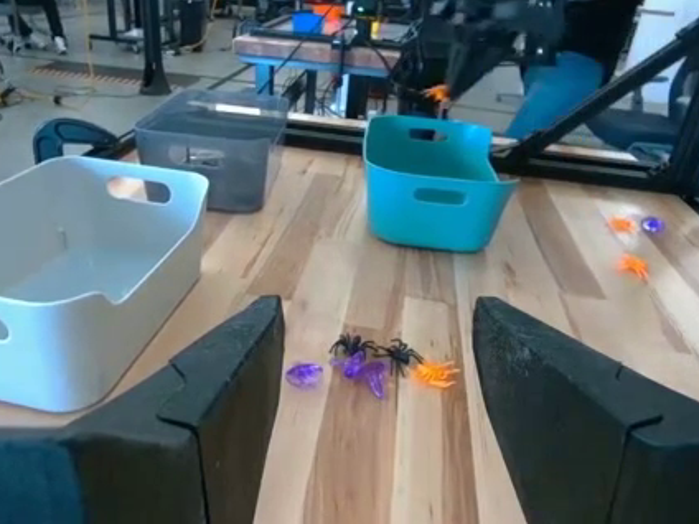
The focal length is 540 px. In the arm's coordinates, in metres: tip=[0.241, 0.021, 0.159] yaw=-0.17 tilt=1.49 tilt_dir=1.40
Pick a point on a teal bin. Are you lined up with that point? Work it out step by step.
Teal bin: at (439, 195)
Going straight down, the gripper lands: below the picture
Gap right in the picture ≈ 0.089 m
Gap up in the picture ≈ 0.366 m
Picture right, in the arm's axes = (cos(yaw), sin(yaw)) = (cos(-0.17), sin(-0.17)) = (0.986, -0.169)
Picture up, in the arm's axes = (-sin(yaw), cos(yaw)) = (0.169, 0.986)
Move = gap right * picture right + gap up * picture up = 0.089 * (0.986, -0.169) + 0.366 * (0.169, 0.986) = (0.150, 0.346) m
New position = tip + move = (0.241, 0.021) + (0.150, 0.346) = (0.391, 0.367) m
Length of the move = sqrt(0.150^2 + 0.346^2) = 0.377 m
Lined up (within 0.02 m)? 0.377 >= 0.02, so no
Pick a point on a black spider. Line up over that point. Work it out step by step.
Black spider: at (399, 351)
Going straight down, the gripper lands: below the picture
Gap right in the picture ≈ 0.044 m
Gap up in the picture ≈ 0.215 m
Picture right, in the arm's axes = (cos(yaw), sin(yaw)) = (cos(-0.17), sin(-0.17)) = (0.986, -0.169)
Picture up, in the arm's axes = (-sin(yaw), cos(yaw)) = (0.169, 0.986)
Move = gap right * picture right + gap up * picture up = 0.044 * (0.986, -0.169) + 0.215 * (0.169, 0.986) = (0.080, 0.205) m
New position = tip + move = (0.241, 0.021) + (0.080, 0.205) = (0.321, 0.226) m
Length of the move = sqrt(0.080^2 + 0.205^2) = 0.220 m
Already lined up (within 0.02 m)? 0.220 >= 0.02, so no
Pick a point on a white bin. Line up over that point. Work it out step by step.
White bin: at (28, 285)
Going straight down, the gripper lands: below the picture
Gap right in the picture ≈ -0.236 m
Gap up in the picture ≈ 0.260 m
Picture right, in the arm's axes = (cos(yaw), sin(yaw)) = (cos(-0.17), sin(-0.17)) = (0.986, -0.169)
Picture up, in the arm's axes = (-sin(yaw), cos(yaw)) = (0.169, 0.986)
Move = gap right * picture right + gap up * picture up = -0.236 * (0.986, -0.169) + 0.260 * (0.169, 0.986) = (-0.189, 0.296) m
New position = tip + move = (0.241, 0.021) + (-0.189, 0.296) = (0.052, 0.317) m
Length of the move = sqrt((-0.189)^2 + 0.296^2) = 0.351 m
Already lined up (within 0.02 m)? 0.351 >= 0.02, so no
